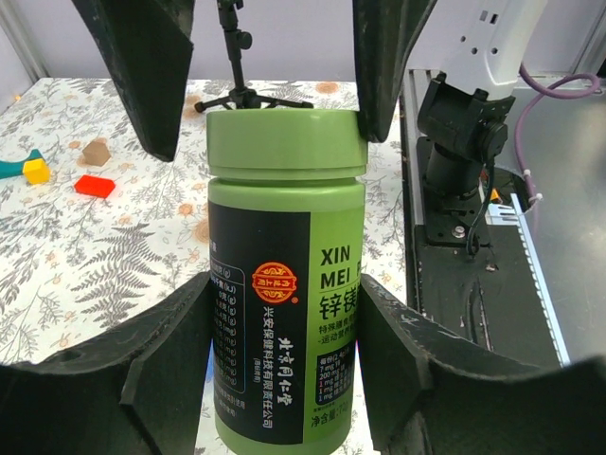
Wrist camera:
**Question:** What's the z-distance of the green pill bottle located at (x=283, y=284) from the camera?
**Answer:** The green pill bottle located at (x=283, y=284) sits about 4.4 in away.

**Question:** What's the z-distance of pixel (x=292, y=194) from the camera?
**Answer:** Pixel (x=292, y=194) sits about 4.2 in away.

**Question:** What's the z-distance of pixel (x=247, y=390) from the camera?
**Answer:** Pixel (x=247, y=390) sits about 4.8 in away.

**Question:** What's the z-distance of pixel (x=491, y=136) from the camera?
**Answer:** Pixel (x=491, y=136) sits about 16.4 in away.

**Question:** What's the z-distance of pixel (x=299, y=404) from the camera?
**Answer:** Pixel (x=299, y=404) sits about 4.7 in away.

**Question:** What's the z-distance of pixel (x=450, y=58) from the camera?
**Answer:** Pixel (x=450, y=58) sits about 16.1 in away.

